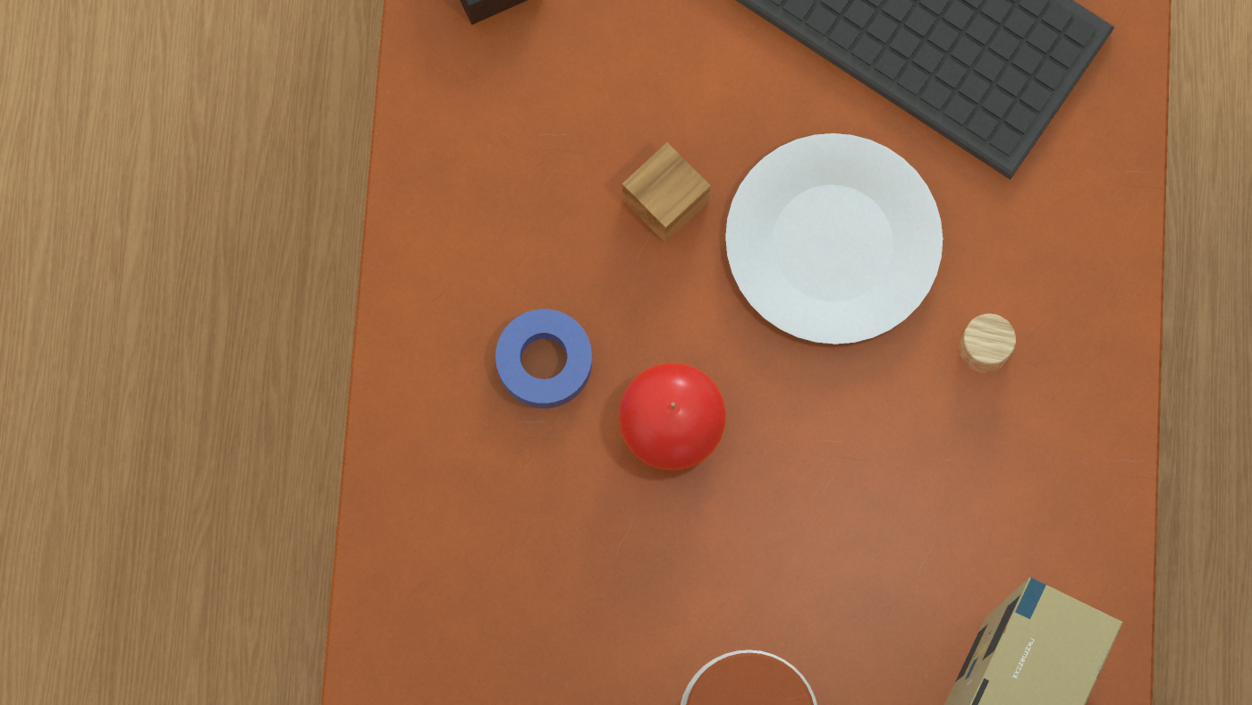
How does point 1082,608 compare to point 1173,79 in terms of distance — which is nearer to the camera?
point 1082,608

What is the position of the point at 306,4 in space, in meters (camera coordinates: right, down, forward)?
(-0.305, -0.332, 2.622)

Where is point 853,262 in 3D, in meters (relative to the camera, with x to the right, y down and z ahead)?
(0.156, -0.061, 1.882)

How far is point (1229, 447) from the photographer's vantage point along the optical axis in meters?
2.529

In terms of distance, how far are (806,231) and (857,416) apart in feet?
0.435

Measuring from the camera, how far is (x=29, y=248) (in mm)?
2573

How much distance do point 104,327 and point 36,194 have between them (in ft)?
0.477

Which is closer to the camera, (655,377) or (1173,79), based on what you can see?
(655,377)

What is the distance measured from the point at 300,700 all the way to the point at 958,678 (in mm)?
852

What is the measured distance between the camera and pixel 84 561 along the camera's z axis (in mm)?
2512

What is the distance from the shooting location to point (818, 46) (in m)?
1.905

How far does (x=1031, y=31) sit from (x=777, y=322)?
27.3cm

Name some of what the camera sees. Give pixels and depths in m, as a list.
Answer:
- cylinder (987,343): 1.844 m

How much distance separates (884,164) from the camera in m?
1.885

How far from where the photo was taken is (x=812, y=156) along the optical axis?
1888mm

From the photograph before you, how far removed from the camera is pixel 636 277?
6.185 feet

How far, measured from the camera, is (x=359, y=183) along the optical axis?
8.480ft

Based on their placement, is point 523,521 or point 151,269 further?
point 151,269
